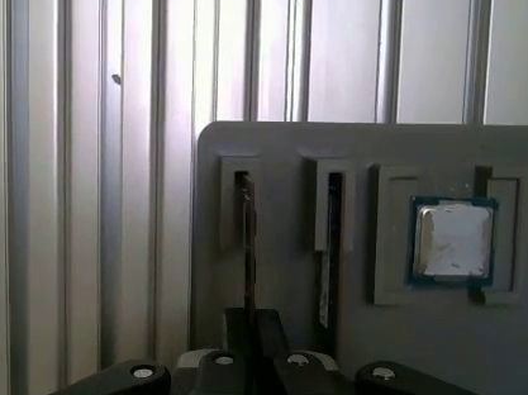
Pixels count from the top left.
<question>Planning a pinch grasp on the square silver processor: how wide is it, in metres? Answer in JSON.</question>
<answer>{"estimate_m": 0.032}</answer>
<question>Can you tell how far the square silver processor is from the camera, in metres? Answer in JSON.</question>
<answer>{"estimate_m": 0.201}</answer>
